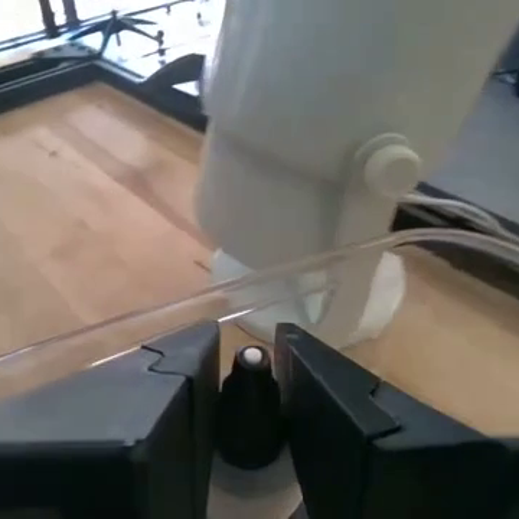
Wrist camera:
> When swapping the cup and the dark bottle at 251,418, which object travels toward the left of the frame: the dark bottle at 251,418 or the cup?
the cup
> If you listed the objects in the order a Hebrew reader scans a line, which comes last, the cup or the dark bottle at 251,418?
the dark bottle
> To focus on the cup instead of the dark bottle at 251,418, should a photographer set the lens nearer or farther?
farther
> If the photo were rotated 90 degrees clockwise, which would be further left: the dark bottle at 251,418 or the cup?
the dark bottle
